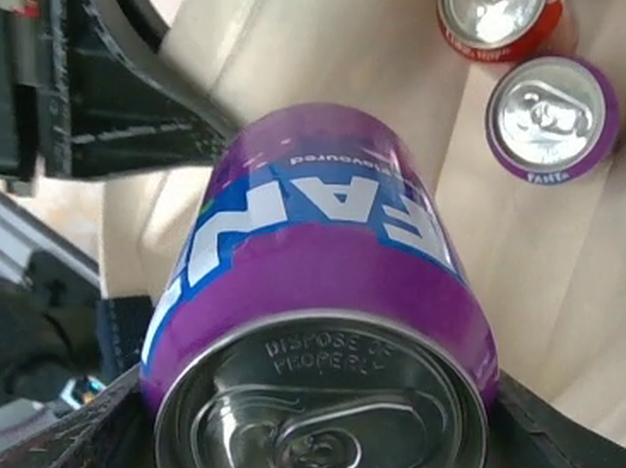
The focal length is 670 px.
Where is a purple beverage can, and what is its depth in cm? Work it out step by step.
Location: (322, 366)
Edges: (142, 370), (479, 307)
Span in pixels = sqrt((479 - 142)^2 + (370 - 307)^2) = 343 px
True span ≈ 5.9 cm
Distance = focal length * true span / span in pixels = 670 * 5.9 / 343 = 11.5 cm
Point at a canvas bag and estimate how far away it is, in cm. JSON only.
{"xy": [599, 274], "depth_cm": 39.5}
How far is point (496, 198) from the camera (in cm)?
44.9
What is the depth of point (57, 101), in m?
0.23
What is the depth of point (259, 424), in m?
0.11
